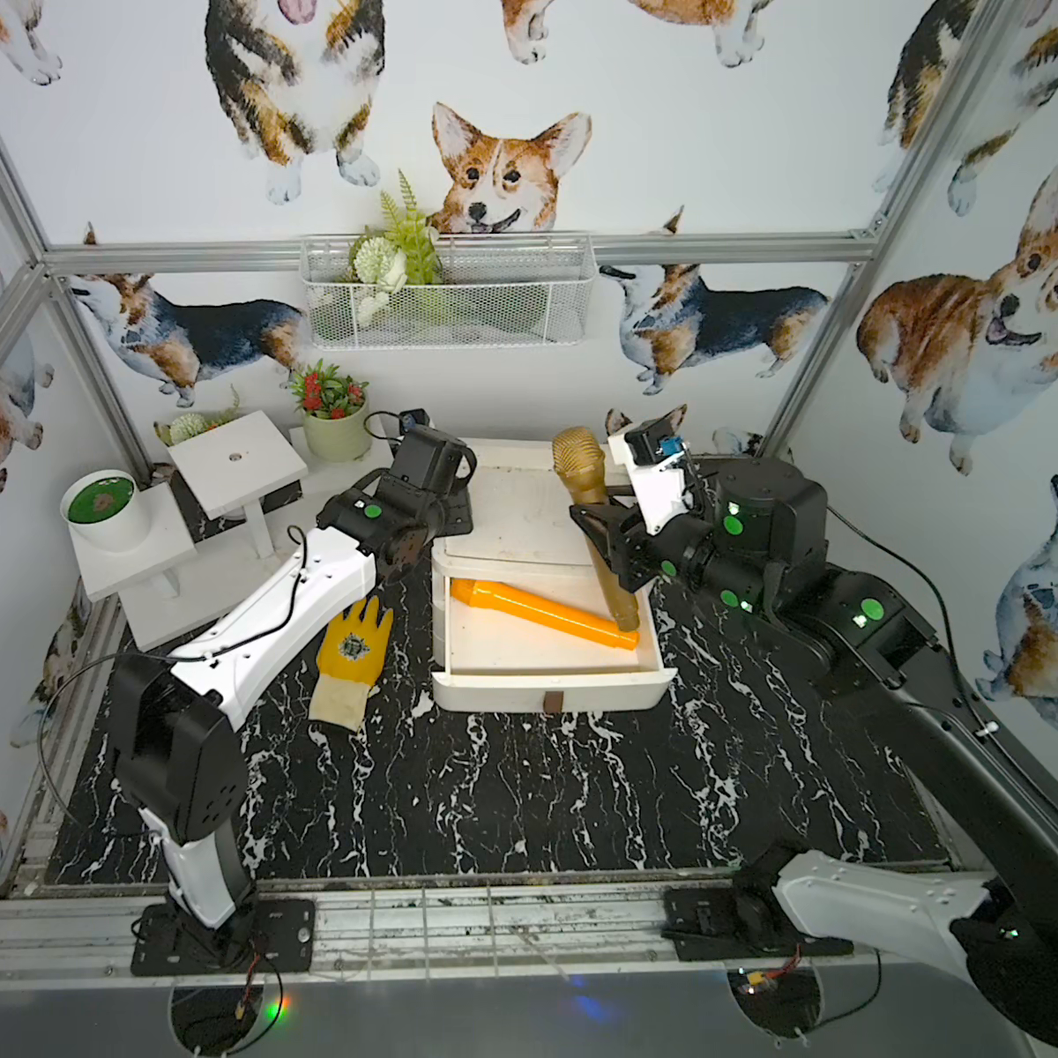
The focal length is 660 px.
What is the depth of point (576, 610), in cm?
82.3
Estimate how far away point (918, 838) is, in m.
0.82
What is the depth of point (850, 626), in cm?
44.2
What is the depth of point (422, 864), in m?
0.81
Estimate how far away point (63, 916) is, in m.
0.78
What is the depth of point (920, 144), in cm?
84.9
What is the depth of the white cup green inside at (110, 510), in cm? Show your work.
Endpoints: (83, 537), (137, 482)
Physical size ≈ 9.7 cm
Apparent size = sqrt((137 - 83)^2 + (537 - 482)^2) = 77 px
Depth = focal length * physical size / apparent size = 660 * 9.7 / 77 = 83.1 cm
